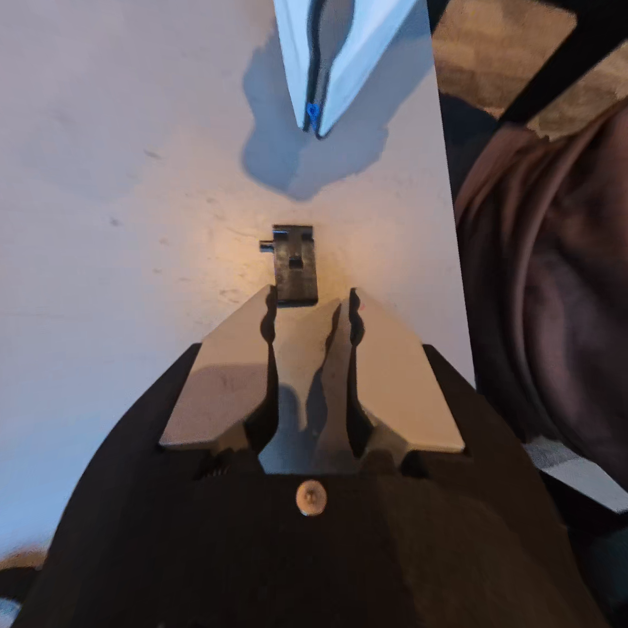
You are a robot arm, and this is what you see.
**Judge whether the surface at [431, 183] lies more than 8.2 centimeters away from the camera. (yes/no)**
Yes

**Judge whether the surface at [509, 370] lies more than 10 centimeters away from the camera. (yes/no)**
Yes

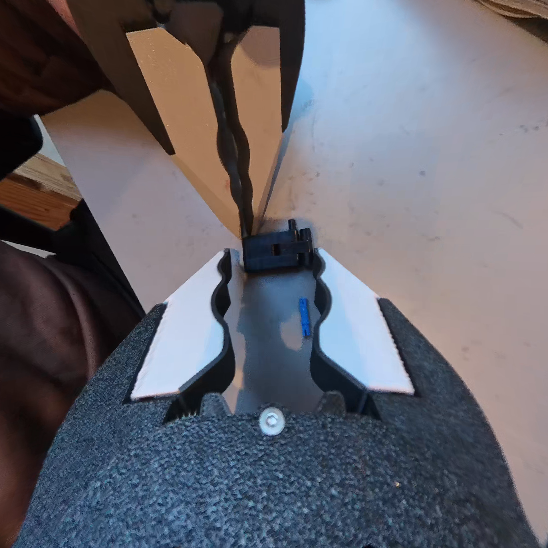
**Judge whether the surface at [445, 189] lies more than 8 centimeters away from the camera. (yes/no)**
Yes

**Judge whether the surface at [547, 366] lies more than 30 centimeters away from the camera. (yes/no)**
No

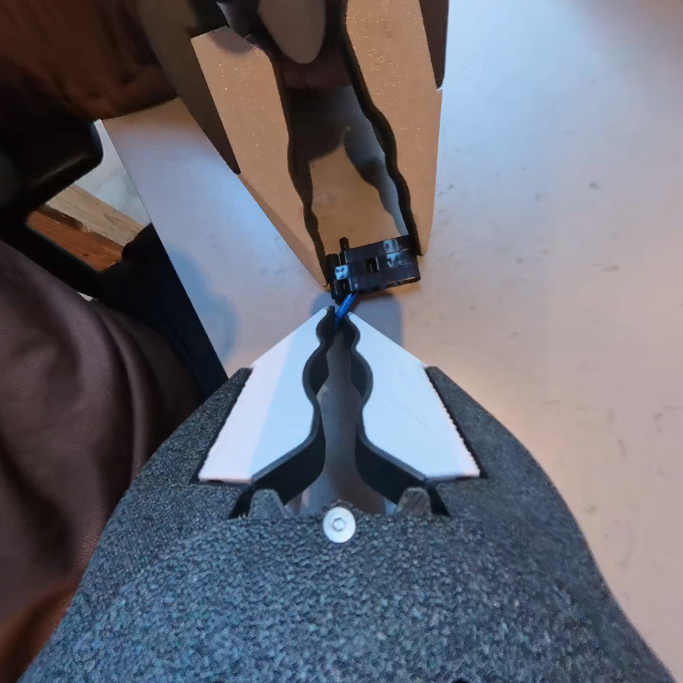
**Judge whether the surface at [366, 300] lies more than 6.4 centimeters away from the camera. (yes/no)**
Yes

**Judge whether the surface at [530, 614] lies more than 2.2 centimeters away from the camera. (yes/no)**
Yes

